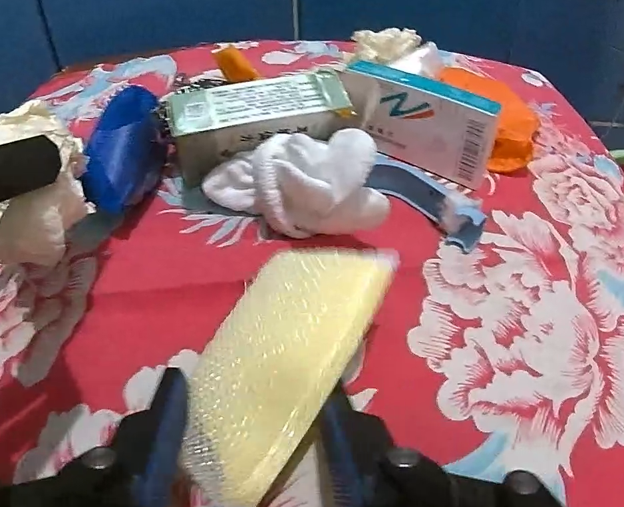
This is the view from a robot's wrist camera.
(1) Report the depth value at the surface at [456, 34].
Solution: 66.8 centimeters
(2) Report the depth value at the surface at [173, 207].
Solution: 20.8 centimeters
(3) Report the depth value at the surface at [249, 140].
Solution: 18.7 centimeters
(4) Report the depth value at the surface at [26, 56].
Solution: 45.8 centimeters
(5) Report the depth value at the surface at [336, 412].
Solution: 10.0 centimeters
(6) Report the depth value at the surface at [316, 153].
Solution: 15.1 centimeters
